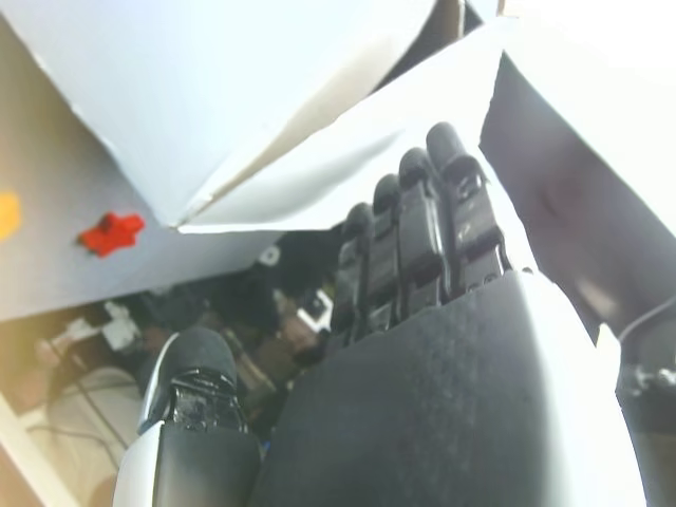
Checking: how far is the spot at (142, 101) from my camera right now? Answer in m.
Roughly 0.124 m
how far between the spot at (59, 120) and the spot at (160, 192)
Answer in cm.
Roughly 19.1 cm
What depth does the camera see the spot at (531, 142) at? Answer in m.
Roughly 0.436 m
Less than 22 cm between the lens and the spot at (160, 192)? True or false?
True
